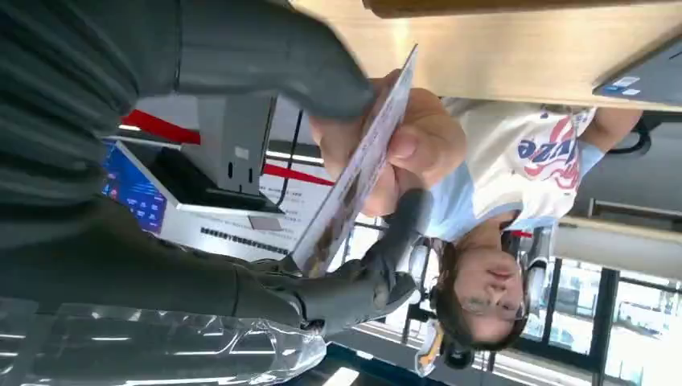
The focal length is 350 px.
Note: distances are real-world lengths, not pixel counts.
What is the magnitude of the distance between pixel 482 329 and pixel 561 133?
0.40 metres

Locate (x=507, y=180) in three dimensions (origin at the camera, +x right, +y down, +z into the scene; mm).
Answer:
(327, -30, 685)

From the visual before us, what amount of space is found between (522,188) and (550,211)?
115mm

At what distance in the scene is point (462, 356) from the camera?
5.923 feet

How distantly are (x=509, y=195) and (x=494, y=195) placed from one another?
0.120 feet

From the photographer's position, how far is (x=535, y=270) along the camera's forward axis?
171.3cm

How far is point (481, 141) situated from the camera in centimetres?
65.5

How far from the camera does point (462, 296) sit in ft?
2.31

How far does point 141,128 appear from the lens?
0.93 meters

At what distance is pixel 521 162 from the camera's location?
2.176ft

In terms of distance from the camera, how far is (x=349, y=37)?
0.46m

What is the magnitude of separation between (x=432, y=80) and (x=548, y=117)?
0.25m

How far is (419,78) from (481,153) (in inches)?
8.52

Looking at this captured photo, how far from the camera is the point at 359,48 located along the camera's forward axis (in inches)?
19.12

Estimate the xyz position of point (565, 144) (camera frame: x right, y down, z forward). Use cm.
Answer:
(42.0, -9.6, 64.6)

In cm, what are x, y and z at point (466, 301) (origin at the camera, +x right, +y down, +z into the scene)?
(25.1, 21.3, 69.8)

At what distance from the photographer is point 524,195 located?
2.339ft
